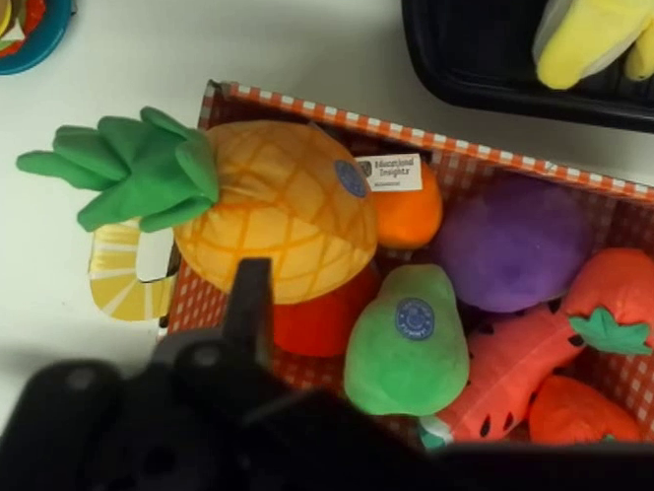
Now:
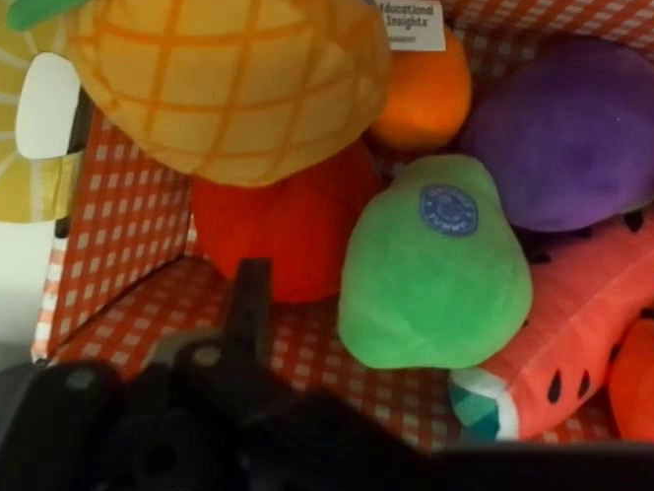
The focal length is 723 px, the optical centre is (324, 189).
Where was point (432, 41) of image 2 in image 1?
[412, 183]
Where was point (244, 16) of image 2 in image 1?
[283, 235]
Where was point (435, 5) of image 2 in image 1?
[415, 157]
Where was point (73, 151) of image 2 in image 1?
[169, 275]
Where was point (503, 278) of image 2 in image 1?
[447, 368]
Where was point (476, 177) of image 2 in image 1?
[438, 286]
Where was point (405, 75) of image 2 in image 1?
[393, 206]
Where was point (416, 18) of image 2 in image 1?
[400, 168]
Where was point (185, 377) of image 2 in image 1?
on the gripper
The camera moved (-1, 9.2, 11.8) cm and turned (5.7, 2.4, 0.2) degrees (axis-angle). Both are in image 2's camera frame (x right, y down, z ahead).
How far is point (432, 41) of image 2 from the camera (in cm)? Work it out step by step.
In image 1: (412, 183)
Lens distortion: small
Without the rotation = (412, 183) rotated by (-5.7, -2.4, -0.2) degrees = (382, 255)
Shift in y = 255 - 41 = 214 px
Pixels from centre = 255 - 189 = 66 px
Depth = (focal length * move down - pixels from centre * move ahead) / shift = (723 * 9.2 - 66 * 11.8) / 214 = (6651.6 - 778.8) / 214 = 5872.8 / 214 = 27.4 cm
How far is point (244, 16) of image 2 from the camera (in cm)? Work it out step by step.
In image 1: (283, 235)
Lens distortion: small
Without the rotation = (283, 235) rotated by (-5.7, -2.4, -0.2) degrees = (252, 308)
Shift in y = 308 - 16 = 292 px
Pixels from centre = 308 - 189 = 119 px
Depth = (focal length * move down - pixels from centre * move ahead) / shift = (723 * 9.2 - 119 * 11.8) / 292 = (6651.6 - 1404.2) / 292 = 5247.4 / 292 = 18.0 cm
